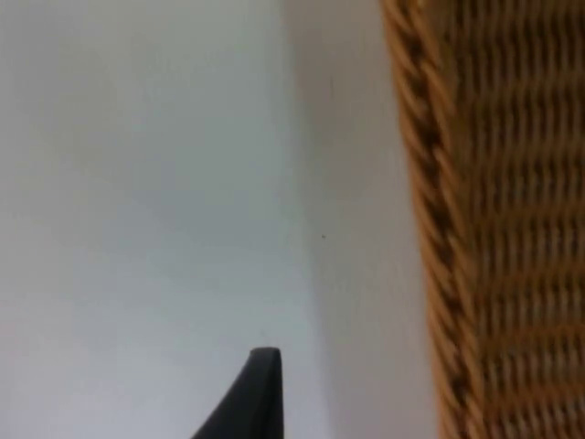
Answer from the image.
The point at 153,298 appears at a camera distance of 0.234 m.
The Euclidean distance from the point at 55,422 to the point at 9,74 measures 0.143 m.
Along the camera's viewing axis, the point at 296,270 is 0.239 m out.
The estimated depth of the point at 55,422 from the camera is 0.234 m.
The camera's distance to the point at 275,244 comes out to 0.237 m.
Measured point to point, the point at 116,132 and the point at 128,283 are 0.062 m apart.
